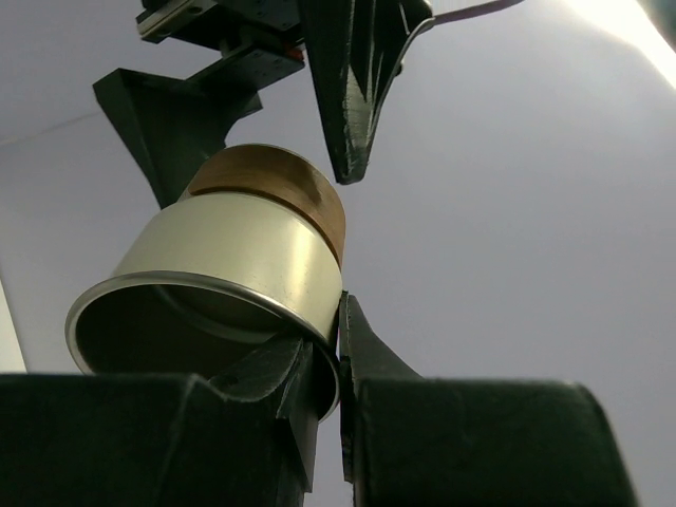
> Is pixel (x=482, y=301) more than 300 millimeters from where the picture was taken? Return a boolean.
True
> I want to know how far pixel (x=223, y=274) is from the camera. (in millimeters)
102 millimeters.
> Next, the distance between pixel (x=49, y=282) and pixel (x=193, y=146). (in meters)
0.564 meters.
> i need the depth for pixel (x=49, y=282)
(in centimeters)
61.6 centimeters.
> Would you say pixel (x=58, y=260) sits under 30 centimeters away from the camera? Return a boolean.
False
